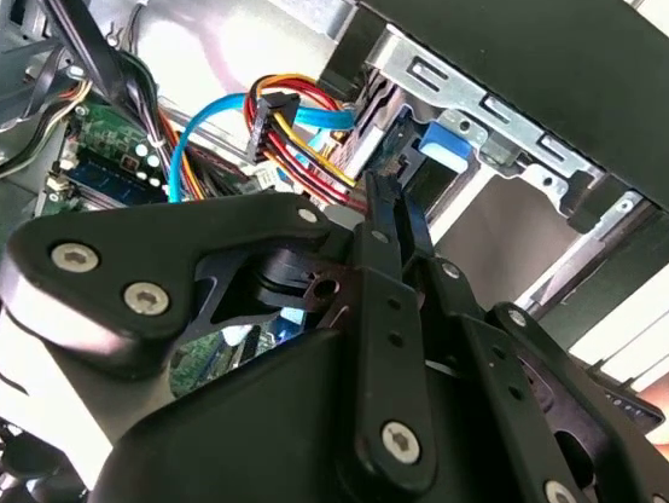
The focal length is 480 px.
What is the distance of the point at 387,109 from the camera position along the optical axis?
7.06 inches

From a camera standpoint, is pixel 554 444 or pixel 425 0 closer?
pixel 554 444

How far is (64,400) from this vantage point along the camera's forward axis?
2.70 inches

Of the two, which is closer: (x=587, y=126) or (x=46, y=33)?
(x=587, y=126)

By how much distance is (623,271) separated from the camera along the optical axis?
0.516ft

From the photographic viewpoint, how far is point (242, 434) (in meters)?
0.06

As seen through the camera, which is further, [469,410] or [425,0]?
[425,0]

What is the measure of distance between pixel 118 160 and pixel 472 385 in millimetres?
303

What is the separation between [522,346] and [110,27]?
0.24 meters

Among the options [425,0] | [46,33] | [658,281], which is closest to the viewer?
[425,0]

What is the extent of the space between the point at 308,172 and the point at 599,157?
3.51 inches

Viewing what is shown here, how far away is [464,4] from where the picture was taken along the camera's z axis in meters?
0.12

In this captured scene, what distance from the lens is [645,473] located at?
0.08m

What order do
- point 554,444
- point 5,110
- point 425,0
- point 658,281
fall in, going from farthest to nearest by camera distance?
point 658,281
point 5,110
point 425,0
point 554,444

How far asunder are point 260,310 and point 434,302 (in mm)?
41

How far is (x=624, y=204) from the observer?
0.15m

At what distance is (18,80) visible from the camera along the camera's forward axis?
0.759ft

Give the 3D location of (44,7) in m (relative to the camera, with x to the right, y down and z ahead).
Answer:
(-0.105, -0.088, 0.173)

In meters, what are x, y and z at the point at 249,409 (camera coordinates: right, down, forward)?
(-0.012, 0.022, 0.068)

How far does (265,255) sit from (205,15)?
238 mm

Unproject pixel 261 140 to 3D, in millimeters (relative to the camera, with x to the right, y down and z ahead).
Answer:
(-24, -37, 160)

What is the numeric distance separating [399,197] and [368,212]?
0.02m

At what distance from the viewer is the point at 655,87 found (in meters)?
0.12
